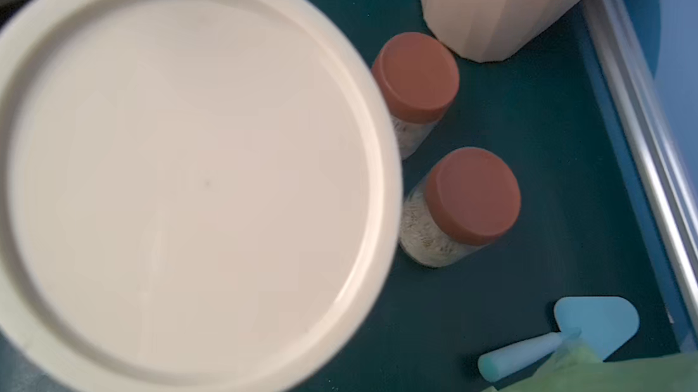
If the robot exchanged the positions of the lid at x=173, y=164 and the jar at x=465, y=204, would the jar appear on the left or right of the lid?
left

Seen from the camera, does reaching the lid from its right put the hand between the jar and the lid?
yes

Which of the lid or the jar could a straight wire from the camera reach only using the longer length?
the jar

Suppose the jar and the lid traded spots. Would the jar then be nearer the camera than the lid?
yes

